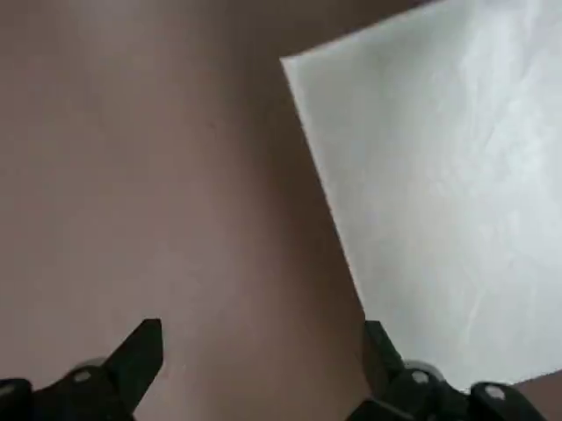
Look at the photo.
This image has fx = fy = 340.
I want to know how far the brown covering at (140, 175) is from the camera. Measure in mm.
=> Roughly 407 millimetres.
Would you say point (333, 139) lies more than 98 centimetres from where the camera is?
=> no
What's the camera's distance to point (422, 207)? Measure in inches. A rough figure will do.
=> The camera is 16 inches from point (422, 207).
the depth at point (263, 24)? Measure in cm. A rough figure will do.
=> Looks like 39 centimetres.
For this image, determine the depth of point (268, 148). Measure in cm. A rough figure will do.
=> Roughly 40 centimetres.
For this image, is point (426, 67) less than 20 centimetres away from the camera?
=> no
